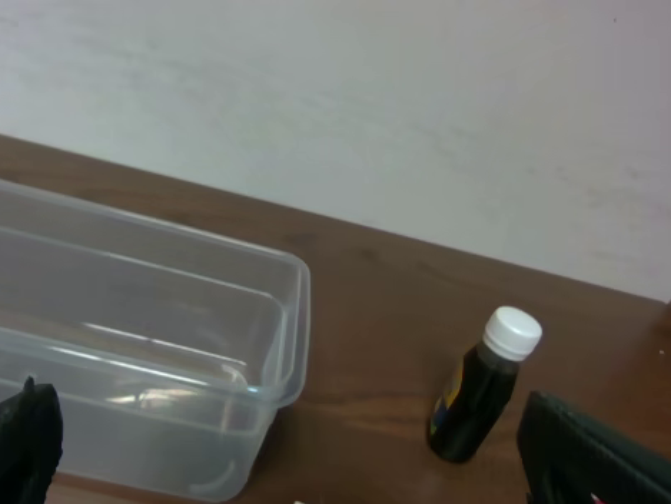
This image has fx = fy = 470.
(1) fingers to the dark bottle how far
In metres, please. Just the number.
Solution: 0.239
(2) Is it a move to the right to line the TCP up with the white cap near column 514, row 328? Write 1 for yes and 0 for no.
Solution: 1
(3) Robot self-check: advance 0.082 m in gripper direction; still short of the white cap near column 514, row 328? Write 1 for yes and 0 for no.
Solution: 1
